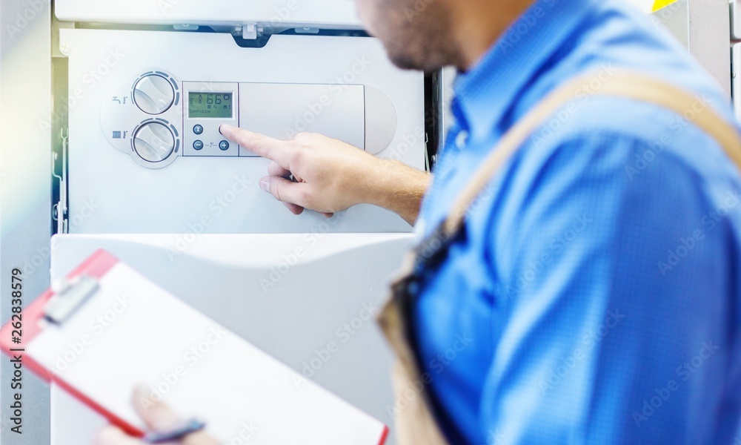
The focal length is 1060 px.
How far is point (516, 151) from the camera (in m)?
0.759
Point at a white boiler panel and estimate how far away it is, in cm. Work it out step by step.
Position in the image: (253, 103)
Opposite edges: (69, 139), (421, 112)
Size in pixels = √((421 − 69)² + (139 − 112)²) = 353 px
True size ≈ 39.3 cm
Depth = focal length × true size / size in pixels = 1060 × 39.3 / 353 = 118.0 cm
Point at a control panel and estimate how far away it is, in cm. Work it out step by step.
Position in the image: (250, 106)
Opposite edges: (101, 119), (394, 113)
Size in pixels = √((394 − 101)² + (119 − 113)²) = 293 px
True size ≈ 32.7 cm
Depth = focal length × true size / size in pixels = 1060 × 32.7 / 293 = 118.3 cm
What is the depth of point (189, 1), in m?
1.161
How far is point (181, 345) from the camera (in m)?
1.001
